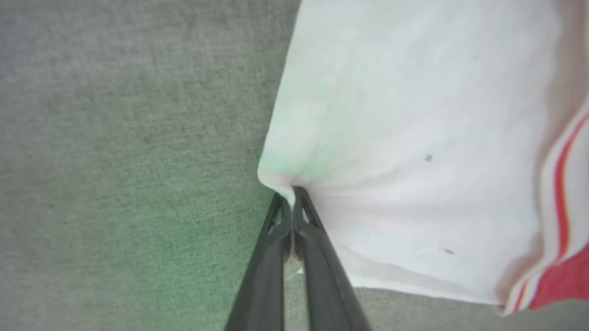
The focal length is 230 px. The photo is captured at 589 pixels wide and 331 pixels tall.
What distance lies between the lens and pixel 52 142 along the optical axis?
2.78 inches

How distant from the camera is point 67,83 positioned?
67 millimetres

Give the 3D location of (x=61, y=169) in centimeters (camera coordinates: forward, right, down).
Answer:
(7.3, -7.9, 0.3)

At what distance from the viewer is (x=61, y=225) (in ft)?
0.256

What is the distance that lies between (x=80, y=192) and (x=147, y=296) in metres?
0.049

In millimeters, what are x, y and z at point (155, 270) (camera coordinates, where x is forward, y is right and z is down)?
(88, -54, 44)

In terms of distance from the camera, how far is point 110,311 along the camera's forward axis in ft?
0.296

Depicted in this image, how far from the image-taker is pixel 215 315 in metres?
0.098

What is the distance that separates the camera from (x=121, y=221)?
0.265ft

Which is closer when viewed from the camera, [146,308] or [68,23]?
[68,23]

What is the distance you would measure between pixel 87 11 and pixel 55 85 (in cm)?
2.5

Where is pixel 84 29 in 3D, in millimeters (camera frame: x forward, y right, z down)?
(64, -63, -40)

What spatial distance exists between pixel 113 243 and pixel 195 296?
39mm

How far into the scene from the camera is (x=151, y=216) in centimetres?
8.2

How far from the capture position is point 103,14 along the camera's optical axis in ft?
0.210

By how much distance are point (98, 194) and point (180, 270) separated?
0.137ft

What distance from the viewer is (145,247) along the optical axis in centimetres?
8.5

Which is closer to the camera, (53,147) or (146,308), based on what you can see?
(53,147)

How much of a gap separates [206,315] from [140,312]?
27 mm
